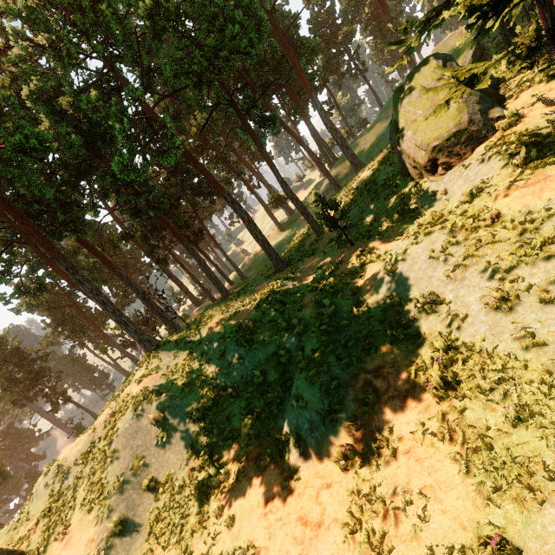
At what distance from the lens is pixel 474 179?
31.1 feet

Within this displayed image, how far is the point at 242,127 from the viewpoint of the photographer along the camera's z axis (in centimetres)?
2116

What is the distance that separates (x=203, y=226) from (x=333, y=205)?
1080 inches

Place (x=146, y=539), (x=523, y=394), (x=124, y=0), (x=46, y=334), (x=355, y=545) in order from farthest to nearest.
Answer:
(x=46, y=334) → (x=124, y=0) → (x=146, y=539) → (x=355, y=545) → (x=523, y=394)

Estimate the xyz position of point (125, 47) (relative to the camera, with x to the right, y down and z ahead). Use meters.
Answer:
(-9.67, -14.64, 17.64)

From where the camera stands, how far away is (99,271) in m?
51.1

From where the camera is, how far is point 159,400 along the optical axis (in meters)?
13.8

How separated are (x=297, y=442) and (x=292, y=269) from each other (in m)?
12.3

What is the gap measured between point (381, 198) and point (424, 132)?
175 inches

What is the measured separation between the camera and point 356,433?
7.12 meters

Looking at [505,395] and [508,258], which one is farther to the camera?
[508,258]

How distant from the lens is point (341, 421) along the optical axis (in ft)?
24.9

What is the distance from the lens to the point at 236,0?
16422 millimetres

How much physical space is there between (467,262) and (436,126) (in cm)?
674

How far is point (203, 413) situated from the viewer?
1262 centimetres

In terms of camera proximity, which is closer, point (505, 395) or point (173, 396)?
point (505, 395)

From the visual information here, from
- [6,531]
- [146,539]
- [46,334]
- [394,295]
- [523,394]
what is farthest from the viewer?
[46,334]

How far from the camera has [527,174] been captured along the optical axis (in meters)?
7.37

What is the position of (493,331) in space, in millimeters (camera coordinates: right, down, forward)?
(4709, 1180, 6039)

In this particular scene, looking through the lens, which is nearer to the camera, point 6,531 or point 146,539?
point 146,539

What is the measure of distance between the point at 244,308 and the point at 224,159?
32077 millimetres

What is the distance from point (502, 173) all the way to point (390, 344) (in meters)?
5.85

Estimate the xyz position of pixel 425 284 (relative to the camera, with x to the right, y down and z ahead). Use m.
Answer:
(4.39, 0.19, 8.24)
